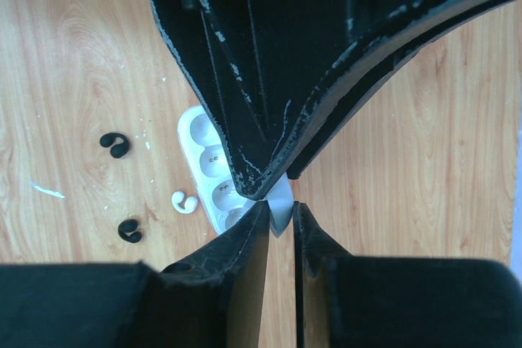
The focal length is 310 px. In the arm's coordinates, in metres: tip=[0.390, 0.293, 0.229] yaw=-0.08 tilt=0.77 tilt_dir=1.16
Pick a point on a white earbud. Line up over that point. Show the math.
White earbud: pixel (190, 204)
Spot straight below the gripper: (278, 209)
Error right in the image ≈ -0.047 m
Error up in the image ≈ -0.046 m
Image right, in the arm's axes = (cos(yaw), sin(yaw)) = (cos(-0.08), sin(-0.08)) = (0.997, -0.080)
Image up, in the arm's axes = (-sin(yaw), cos(yaw)) = (0.080, 0.997)
Move = error right · image right + error up · image up = -0.047 · (0.997, -0.080) + (-0.046) · (0.080, 0.997) = (-0.051, -0.042) m
New position = tip + move = (0.390, 0.293) + (-0.051, -0.042) = (0.339, 0.251) m
Distance to move = √((-0.051)² + (-0.042)²) = 0.066 m
Lined up before moving (within 0.02 m)? 0.066 ≥ 0.02, so no
